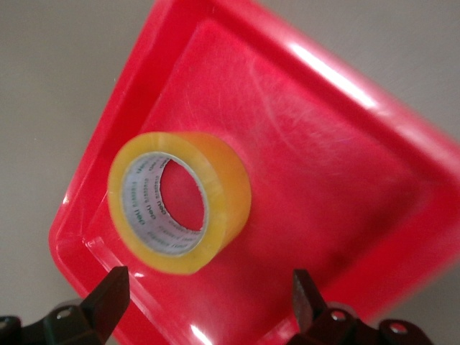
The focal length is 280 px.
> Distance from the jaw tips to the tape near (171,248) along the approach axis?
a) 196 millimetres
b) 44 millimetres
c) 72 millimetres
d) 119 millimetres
c)
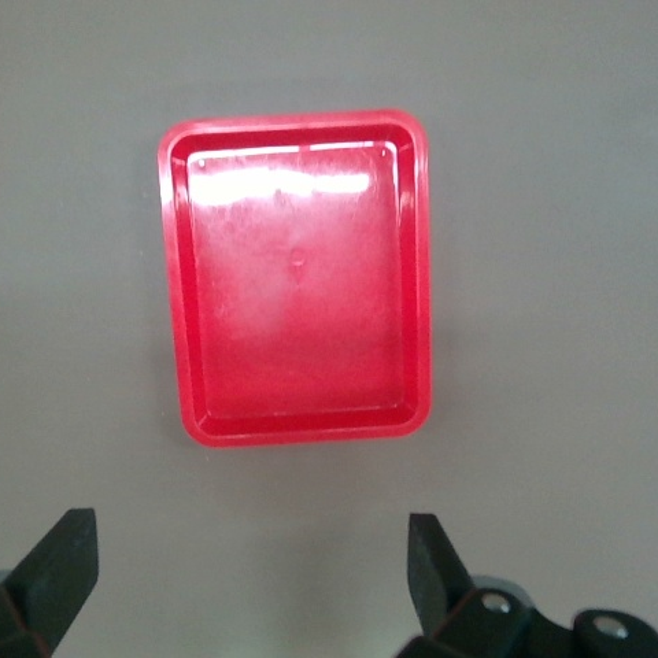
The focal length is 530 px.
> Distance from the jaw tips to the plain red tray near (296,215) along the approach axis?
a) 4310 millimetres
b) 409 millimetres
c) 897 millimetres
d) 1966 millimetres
b)
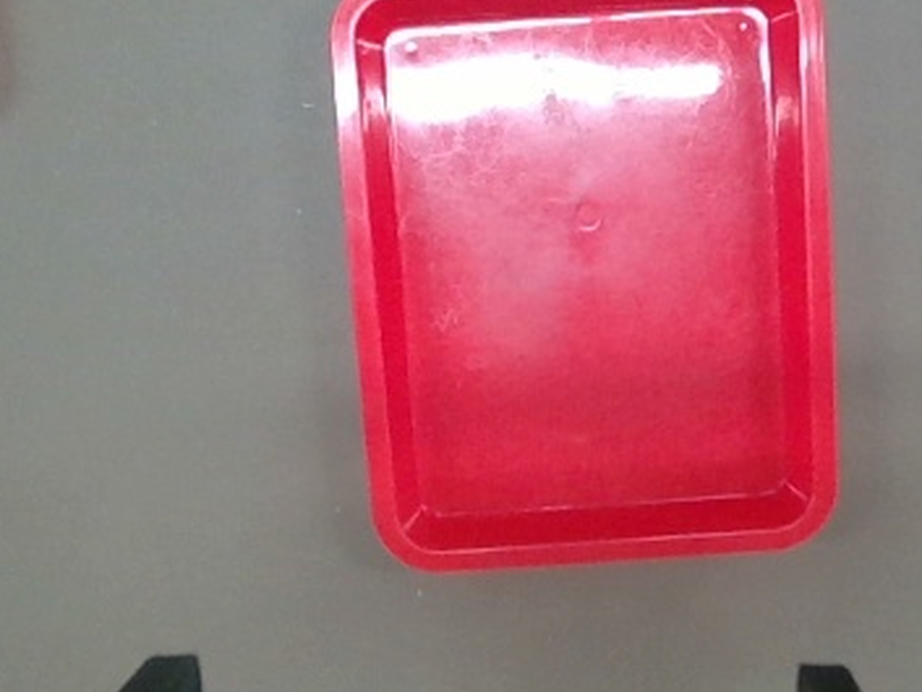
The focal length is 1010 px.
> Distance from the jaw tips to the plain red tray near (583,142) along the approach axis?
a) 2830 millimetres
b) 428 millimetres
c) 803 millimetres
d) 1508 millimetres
b)
